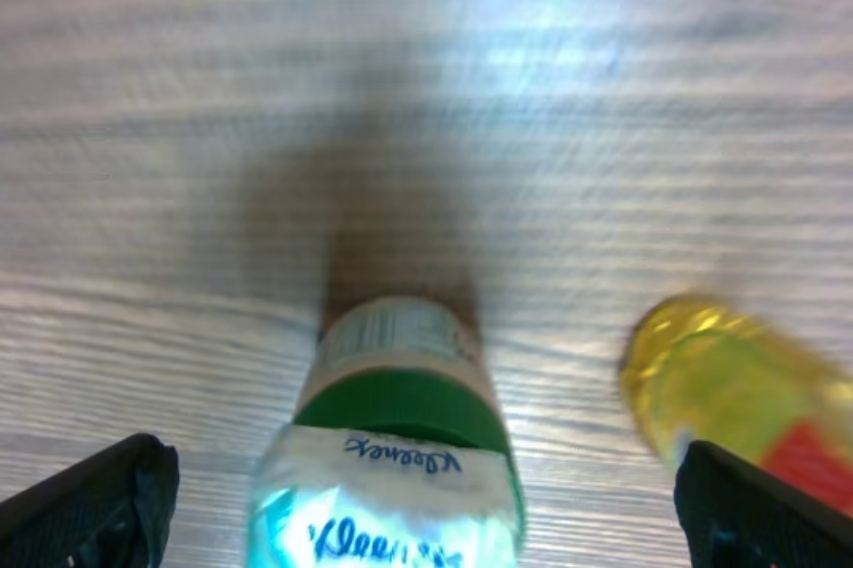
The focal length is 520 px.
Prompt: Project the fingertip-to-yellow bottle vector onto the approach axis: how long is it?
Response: About 3.9 centimeters

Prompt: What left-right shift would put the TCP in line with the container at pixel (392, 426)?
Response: 0.5 centimeters left

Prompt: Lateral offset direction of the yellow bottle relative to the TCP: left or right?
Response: Right

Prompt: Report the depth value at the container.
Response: About 11.7 centimeters

